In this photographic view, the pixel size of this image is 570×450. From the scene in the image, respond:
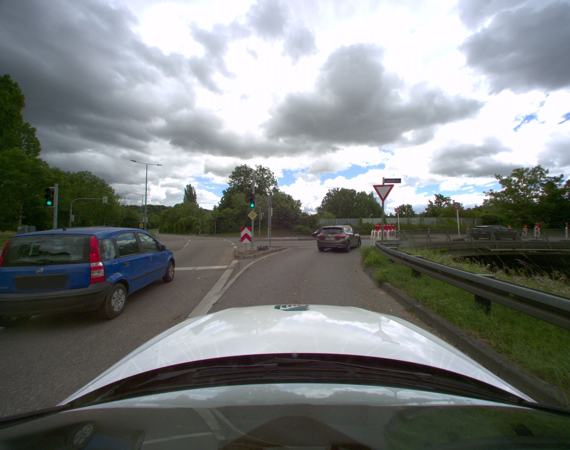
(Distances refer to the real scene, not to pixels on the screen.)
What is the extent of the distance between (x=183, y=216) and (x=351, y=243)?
57.2 meters

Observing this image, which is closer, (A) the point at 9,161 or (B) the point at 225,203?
(A) the point at 9,161

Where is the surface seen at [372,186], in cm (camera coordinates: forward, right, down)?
(923, 363, -160)

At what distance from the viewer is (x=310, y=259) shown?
9608mm

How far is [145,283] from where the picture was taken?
4.49 m

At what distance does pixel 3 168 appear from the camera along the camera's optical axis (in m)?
20.5

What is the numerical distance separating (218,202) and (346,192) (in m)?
33.5

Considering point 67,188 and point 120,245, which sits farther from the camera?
point 67,188

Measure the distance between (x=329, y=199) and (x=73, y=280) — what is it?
195ft

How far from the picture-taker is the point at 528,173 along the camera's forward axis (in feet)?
109

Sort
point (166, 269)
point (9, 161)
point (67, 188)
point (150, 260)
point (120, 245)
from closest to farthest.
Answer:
1. point (120, 245)
2. point (150, 260)
3. point (166, 269)
4. point (9, 161)
5. point (67, 188)

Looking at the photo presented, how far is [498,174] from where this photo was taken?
35992 millimetres

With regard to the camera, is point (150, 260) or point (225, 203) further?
point (225, 203)

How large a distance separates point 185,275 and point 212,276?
36.1 inches

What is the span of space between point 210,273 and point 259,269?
1597 mm

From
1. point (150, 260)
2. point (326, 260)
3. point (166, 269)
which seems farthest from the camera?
point (326, 260)

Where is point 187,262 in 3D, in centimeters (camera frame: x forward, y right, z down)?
(894, -427, 162)

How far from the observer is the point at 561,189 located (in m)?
30.1

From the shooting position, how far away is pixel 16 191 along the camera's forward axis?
20749 mm

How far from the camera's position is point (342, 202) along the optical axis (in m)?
54.3

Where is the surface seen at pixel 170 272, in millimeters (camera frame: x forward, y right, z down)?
(5867, -3260, 1330)

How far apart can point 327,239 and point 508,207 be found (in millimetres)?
45102

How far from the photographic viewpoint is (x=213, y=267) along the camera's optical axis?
793cm
